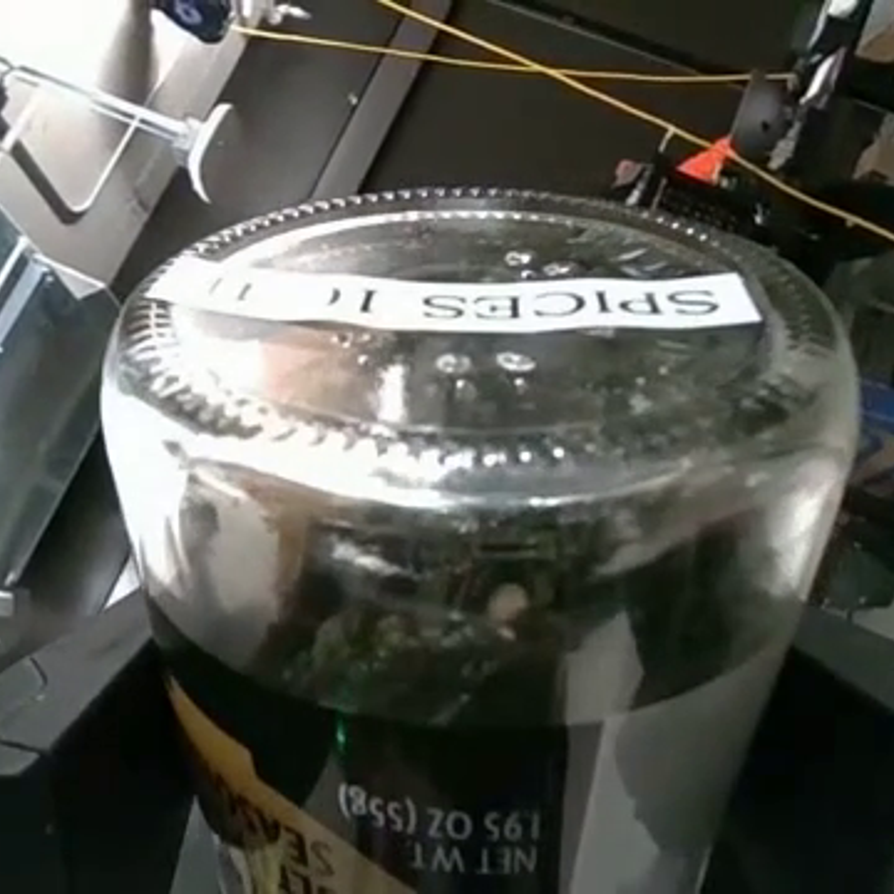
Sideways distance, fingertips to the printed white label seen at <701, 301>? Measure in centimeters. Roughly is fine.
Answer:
right 2 cm
